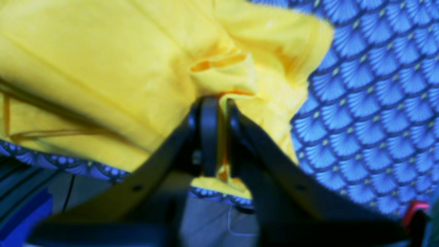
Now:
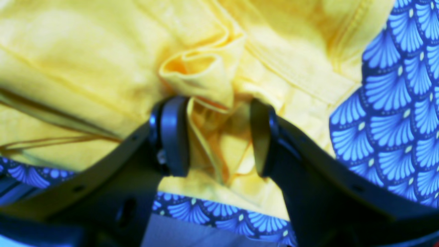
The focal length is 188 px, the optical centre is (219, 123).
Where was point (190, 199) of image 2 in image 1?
hidden
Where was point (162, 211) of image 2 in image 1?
hidden
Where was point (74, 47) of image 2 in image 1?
[95, 49]
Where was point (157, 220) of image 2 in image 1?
hidden
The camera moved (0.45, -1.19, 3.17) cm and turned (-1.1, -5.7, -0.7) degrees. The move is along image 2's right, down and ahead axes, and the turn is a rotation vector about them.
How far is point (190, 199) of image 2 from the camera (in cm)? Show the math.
Match in image 1: hidden, so can't triangulate
Depth by eye ≈ 13.7 cm
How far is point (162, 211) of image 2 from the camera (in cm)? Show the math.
Match in image 1: hidden, so can't triangulate
Depth by eye ≈ 13.8 cm
